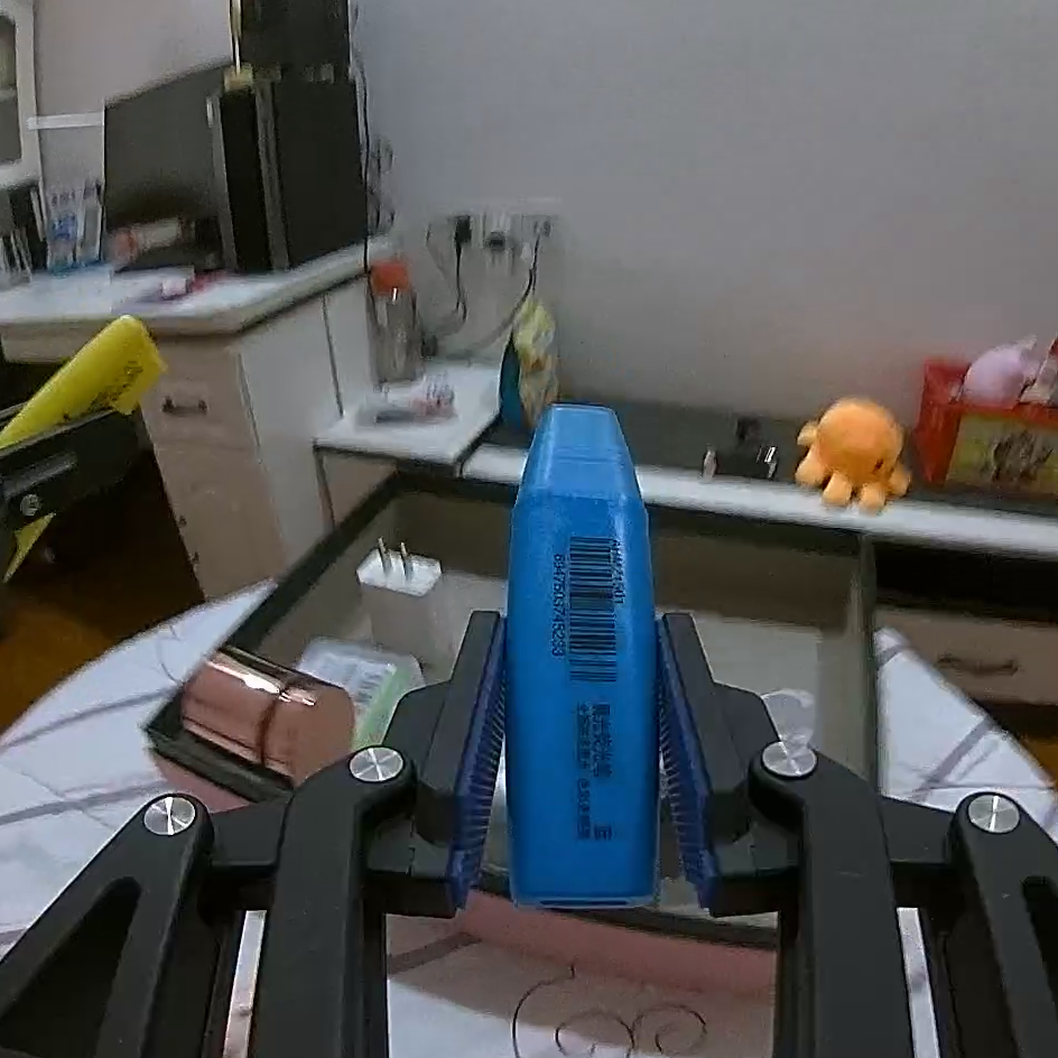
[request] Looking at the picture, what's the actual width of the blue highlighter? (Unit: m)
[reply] 0.024 metres
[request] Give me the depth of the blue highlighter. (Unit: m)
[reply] 0.122 metres
